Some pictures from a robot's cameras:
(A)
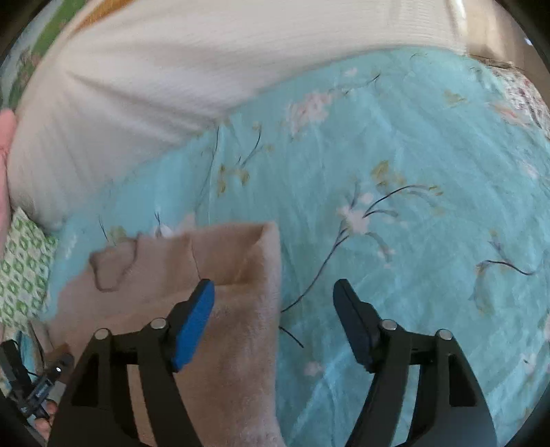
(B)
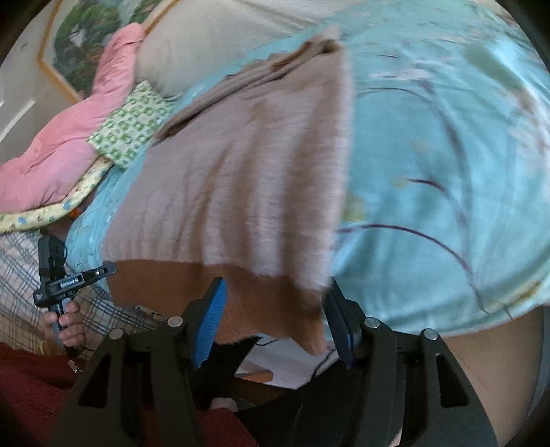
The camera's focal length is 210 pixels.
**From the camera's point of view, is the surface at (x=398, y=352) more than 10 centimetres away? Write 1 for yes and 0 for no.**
0

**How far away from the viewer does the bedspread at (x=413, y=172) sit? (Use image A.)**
Roughly 14.6 centimetres.

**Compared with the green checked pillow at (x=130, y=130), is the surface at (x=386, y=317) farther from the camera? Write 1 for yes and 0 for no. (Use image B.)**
0

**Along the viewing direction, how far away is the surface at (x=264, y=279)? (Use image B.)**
11.1 centimetres, roughly.

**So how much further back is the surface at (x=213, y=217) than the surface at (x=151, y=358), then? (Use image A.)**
16.1 centimetres more distance.

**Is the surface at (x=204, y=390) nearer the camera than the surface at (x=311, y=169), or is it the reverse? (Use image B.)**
I'd say the surface at (x=311, y=169).

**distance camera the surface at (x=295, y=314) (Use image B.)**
That's 10.5 centimetres.

